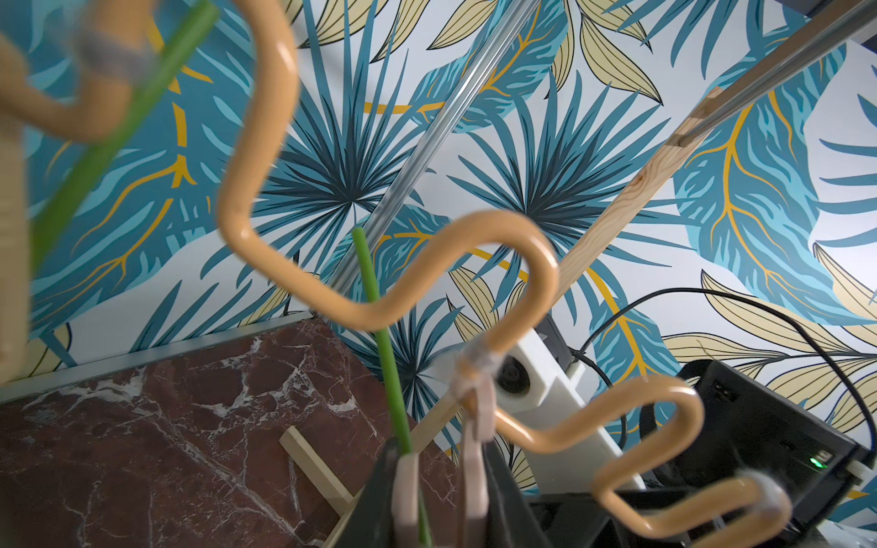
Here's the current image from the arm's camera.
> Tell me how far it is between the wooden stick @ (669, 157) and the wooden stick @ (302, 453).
Around 541 mm.
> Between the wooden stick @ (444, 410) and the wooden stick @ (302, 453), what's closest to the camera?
The wooden stick @ (444, 410).
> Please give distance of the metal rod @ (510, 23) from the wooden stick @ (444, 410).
Around 676 mm.
